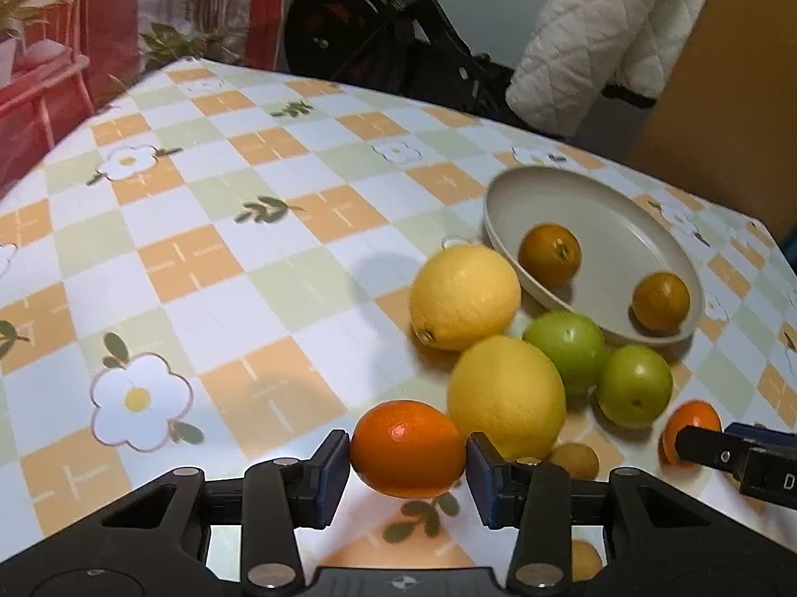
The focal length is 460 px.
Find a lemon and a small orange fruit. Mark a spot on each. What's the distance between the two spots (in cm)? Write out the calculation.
Lemon: pixel (505, 387), depth ≈ 18.5 cm
Small orange fruit: pixel (548, 255), depth ≈ 27.4 cm
Offset in the image plane ≈ 8.7 cm
Depth offset = 27.4 − 18.5 = 8.9 cm
Distance = √(offset in the image plane² + depth offset²) = √(8.7² + 8.9²) = 12.4 cm
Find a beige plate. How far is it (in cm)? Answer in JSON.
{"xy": [623, 244], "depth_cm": 36.0}
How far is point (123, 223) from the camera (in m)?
0.268
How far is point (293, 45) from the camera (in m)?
1.191
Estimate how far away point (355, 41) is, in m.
1.076
